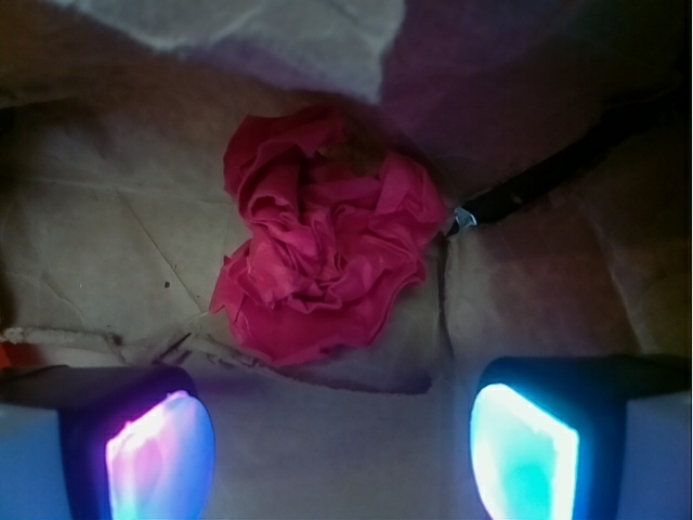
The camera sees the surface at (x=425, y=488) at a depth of 101 mm.
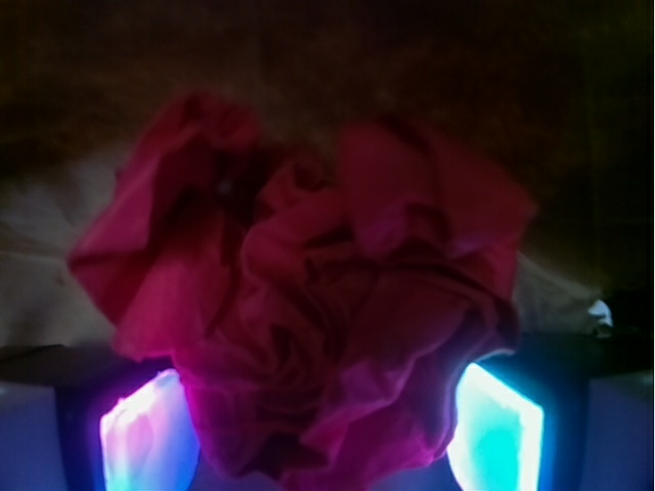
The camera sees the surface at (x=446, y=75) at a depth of 71 mm.
